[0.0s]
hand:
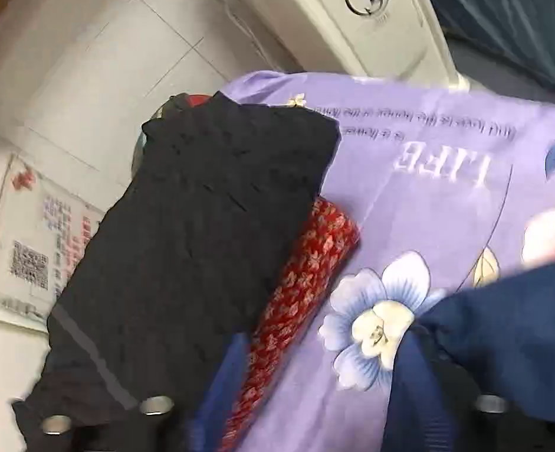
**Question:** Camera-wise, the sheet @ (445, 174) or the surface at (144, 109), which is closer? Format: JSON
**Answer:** {"value": "sheet @ (445, 174)"}

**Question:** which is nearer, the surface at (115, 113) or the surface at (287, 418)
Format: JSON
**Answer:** {"value": "surface at (287, 418)"}

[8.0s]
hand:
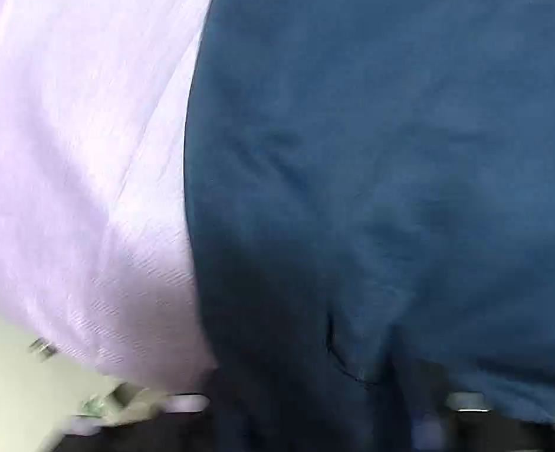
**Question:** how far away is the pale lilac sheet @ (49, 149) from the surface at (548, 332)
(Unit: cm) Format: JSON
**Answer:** {"value_cm": 22.6}

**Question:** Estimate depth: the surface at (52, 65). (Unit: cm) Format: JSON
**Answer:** {"value_cm": 13.9}

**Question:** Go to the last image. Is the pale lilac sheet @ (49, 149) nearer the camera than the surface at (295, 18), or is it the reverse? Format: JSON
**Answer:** {"value": "surface at (295, 18)"}

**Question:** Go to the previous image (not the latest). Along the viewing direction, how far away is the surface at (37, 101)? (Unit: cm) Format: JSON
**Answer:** {"value_cm": 105.7}

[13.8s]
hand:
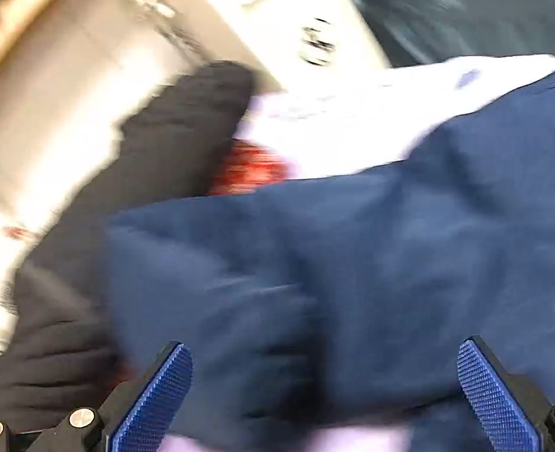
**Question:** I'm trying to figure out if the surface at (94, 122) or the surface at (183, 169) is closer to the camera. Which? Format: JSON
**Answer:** {"value": "surface at (183, 169)"}

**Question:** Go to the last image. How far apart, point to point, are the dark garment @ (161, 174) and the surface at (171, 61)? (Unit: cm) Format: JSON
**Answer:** {"value_cm": 122.9}

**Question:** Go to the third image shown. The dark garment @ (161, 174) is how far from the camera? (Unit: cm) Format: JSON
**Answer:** {"value_cm": 33.5}

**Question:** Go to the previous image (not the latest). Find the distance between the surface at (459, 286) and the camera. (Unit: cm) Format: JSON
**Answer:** {"value_cm": 10.9}

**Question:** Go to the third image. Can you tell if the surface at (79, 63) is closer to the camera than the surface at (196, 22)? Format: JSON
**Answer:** {"value": false}

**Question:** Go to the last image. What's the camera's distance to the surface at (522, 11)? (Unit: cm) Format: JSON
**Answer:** {"value_cm": 63.0}

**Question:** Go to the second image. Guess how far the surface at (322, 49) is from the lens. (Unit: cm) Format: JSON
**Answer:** {"value_cm": 11.8}

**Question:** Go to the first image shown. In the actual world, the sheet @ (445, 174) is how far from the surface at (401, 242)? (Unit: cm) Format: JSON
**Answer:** {"value_cm": 8.9}

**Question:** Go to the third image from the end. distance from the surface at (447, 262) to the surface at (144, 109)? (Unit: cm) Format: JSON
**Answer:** {"value_cm": 130.3}

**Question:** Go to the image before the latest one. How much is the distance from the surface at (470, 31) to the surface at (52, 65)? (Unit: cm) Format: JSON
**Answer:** {"value_cm": 18.5}

